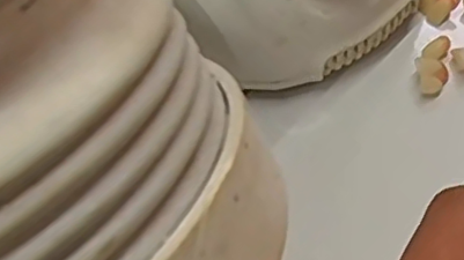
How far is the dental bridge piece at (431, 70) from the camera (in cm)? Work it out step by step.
Edges: (435, 38), (431, 98)
True size ~ 2.3 cm
Apparent size = sqrt((435 - 431)**2 + (98 - 38)**2) = 60 px
Focal length ~ 700 px
Depth = focal length * true size / apparent size = 700 * 2.3 / 60 = 26.8 cm
